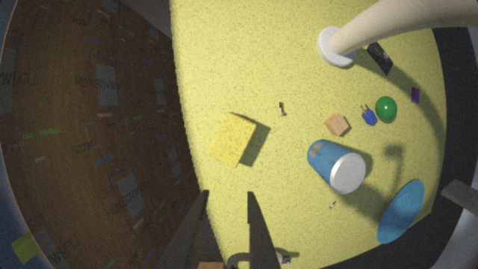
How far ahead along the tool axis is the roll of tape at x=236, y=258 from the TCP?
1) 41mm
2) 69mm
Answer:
2
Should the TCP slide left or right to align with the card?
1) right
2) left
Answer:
1
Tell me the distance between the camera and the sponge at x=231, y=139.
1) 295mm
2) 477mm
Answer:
1
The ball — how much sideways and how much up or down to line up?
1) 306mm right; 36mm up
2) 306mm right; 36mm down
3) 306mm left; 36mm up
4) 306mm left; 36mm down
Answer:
1
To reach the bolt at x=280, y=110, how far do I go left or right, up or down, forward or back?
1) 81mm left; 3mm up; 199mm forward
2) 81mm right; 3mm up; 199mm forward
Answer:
2
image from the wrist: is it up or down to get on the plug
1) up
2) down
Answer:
1
